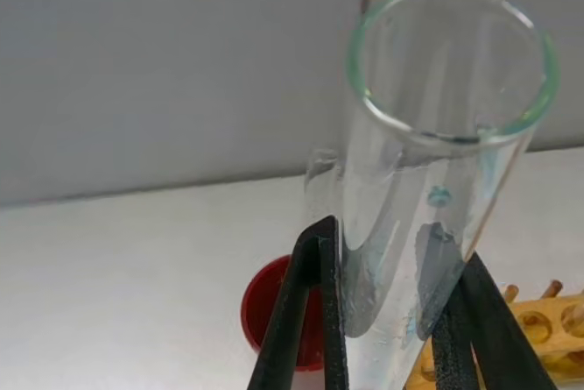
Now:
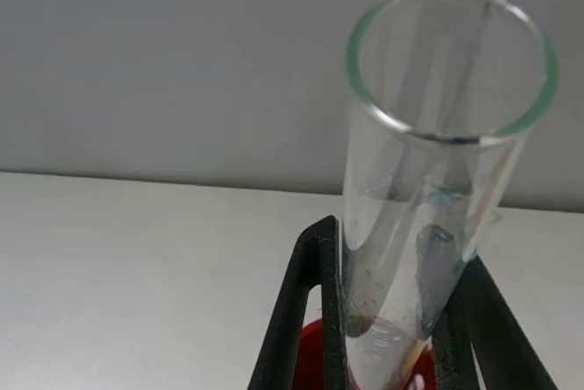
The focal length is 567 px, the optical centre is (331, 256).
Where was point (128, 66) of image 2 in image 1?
[111, 110]
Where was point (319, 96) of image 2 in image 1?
[254, 106]
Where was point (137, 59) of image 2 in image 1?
[116, 104]
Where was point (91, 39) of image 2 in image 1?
[81, 96]
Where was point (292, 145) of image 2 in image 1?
[245, 145]
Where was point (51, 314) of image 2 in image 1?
[89, 302]
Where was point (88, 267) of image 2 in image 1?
[110, 264]
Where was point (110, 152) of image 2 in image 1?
[111, 175]
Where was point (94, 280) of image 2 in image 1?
[116, 273]
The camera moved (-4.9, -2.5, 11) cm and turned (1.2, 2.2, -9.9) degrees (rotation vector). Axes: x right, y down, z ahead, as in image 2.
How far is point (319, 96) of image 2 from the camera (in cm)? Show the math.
Match in image 1: (254, 106)
Lens distortion: small
Without the rotation = (254, 106) rotated by (-1.2, -2.2, 9.9) degrees = (258, 105)
Shift in x = 258 - 319 = -61 px
Pixels from centre = 258 - 331 = -73 px
Depth = (focal length · move right - pixels from centre · move ahead) / shift = (567 · (-4.9) - (-73) · 11) / (-61) = (-2778.3 - (-803)) / (-61) = -1975.3 / (-61) = 32.4 cm
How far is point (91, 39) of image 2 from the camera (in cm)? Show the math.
Match in image 1: (81, 96)
Lens distortion: small
Without the rotation = (81, 96) rotated by (-1.2, -2.2, 9.9) degrees = (87, 63)
Shift in y = 63 - 39 = 24 px
Pixels from centre = 63 - 256 = -193 px
Depth = (focal length · move down - pixels from centre · move ahead) / shift = (567 · (-2.5) - (-193) · 11) / 24 = (-1417.5 - (-2123)) / 24 = 705.5 / 24 = 29.4 cm
